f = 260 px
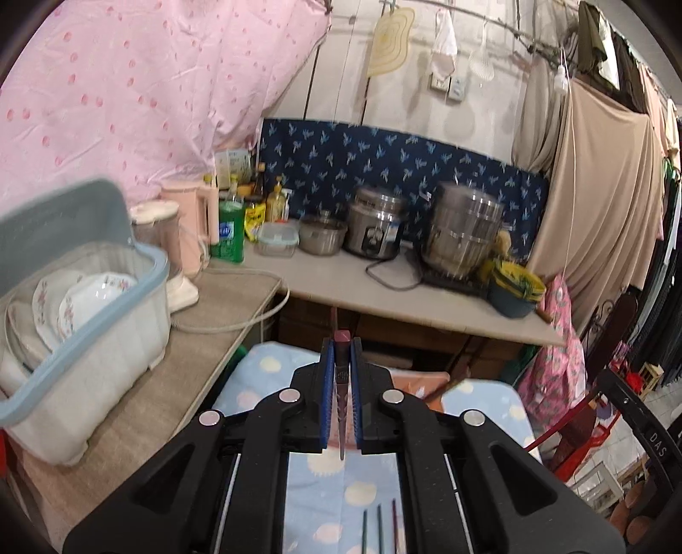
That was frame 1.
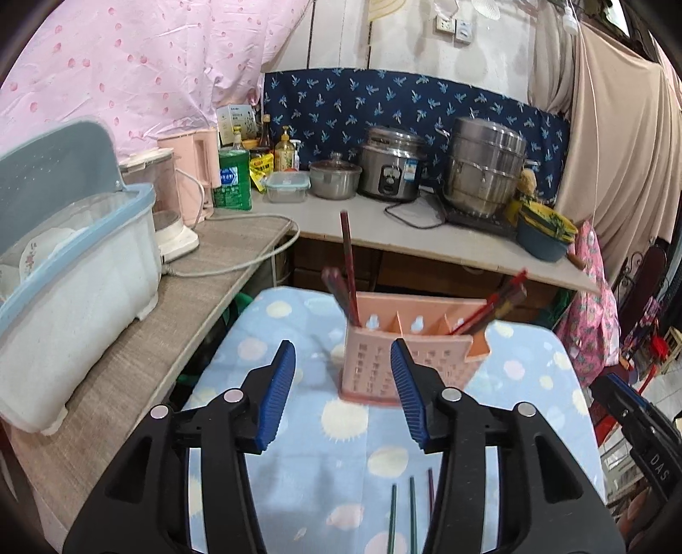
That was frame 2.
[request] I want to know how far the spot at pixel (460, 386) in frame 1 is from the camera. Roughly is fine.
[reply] Roughly 21 in.
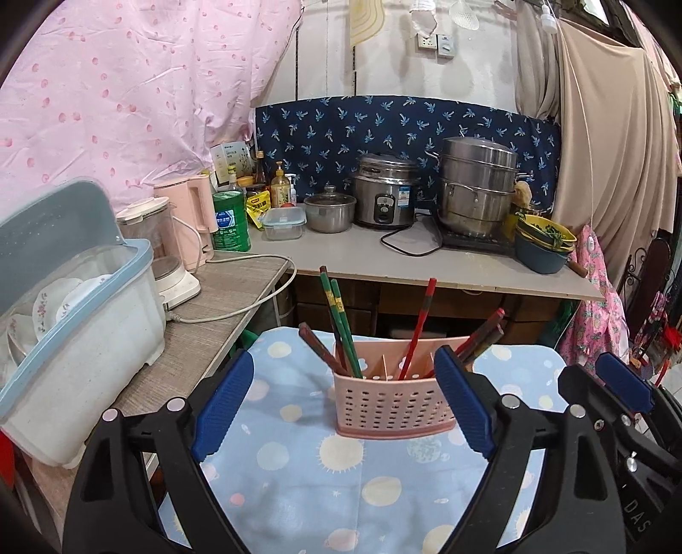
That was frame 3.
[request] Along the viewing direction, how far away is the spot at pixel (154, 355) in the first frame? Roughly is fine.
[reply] About 13 in from the camera.
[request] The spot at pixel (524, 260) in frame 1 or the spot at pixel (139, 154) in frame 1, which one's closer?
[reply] It looks like the spot at pixel (139, 154) in frame 1 is nearer.
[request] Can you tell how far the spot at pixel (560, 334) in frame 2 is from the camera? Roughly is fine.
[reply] Somewhere near 30 in.
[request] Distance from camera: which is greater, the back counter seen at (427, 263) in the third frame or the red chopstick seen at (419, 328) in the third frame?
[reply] I think the back counter.
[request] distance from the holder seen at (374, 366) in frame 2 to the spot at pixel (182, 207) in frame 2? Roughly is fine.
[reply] Roughly 22 in in a straight line.
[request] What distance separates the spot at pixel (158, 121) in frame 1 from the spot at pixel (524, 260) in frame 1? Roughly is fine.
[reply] Best guess: 60 in.
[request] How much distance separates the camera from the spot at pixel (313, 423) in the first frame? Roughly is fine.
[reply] Maybe 3 in.
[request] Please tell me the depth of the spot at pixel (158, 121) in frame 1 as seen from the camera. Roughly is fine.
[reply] I'd say 19 in.
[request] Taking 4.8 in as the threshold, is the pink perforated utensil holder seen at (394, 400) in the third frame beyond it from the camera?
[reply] yes
